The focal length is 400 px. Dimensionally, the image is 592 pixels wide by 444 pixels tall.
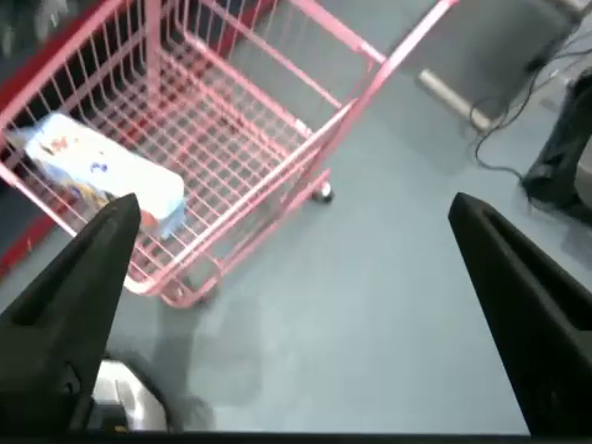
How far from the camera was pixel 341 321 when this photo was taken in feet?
4.156

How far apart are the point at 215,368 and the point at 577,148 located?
50.60 inches

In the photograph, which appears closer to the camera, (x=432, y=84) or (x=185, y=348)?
(x=185, y=348)

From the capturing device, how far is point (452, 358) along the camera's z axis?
1315 mm

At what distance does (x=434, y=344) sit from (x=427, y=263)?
0.255 meters

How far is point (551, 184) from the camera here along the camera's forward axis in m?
1.400

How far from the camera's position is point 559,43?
167.3 centimetres

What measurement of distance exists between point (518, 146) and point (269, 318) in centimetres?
111.4

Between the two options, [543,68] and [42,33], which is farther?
[543,68]

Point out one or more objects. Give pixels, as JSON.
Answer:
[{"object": "cart", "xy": [386, 68]}]

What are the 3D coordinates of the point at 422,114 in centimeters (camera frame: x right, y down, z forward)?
(43.9, -38.3, 148.2)

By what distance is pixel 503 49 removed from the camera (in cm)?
164.8

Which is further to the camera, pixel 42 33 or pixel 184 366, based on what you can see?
pixel 184 366

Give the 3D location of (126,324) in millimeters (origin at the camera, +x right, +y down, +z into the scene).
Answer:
(-496, 299, 1137)

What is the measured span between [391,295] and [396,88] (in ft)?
2.391

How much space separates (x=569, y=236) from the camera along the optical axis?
1490 millimetres

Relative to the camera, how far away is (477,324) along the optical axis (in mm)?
1351

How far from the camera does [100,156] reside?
0.552 metres
